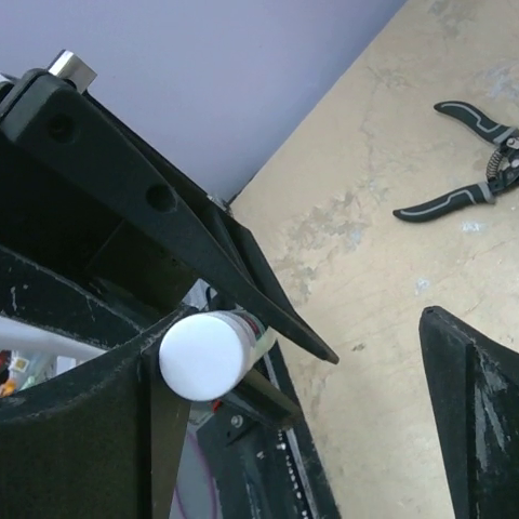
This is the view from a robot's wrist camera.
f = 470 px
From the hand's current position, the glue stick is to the left.
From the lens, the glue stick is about 113 mm away.
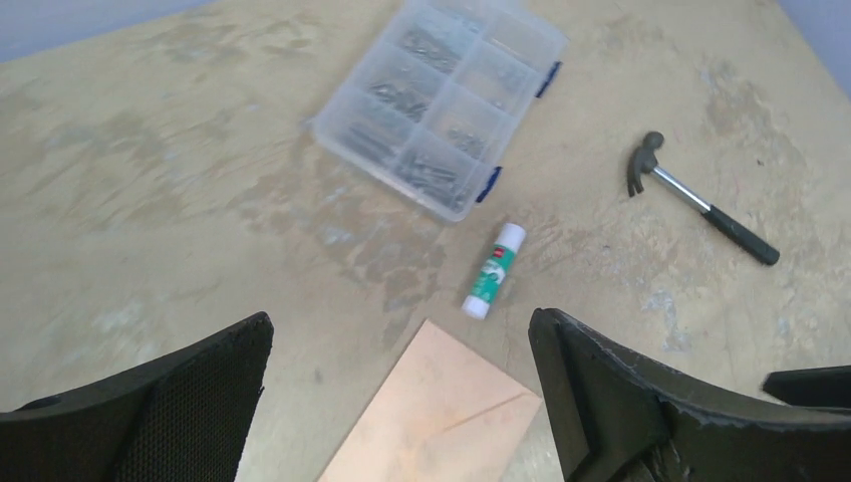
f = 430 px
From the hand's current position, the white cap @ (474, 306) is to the right.
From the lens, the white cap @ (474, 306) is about 337 mm away.
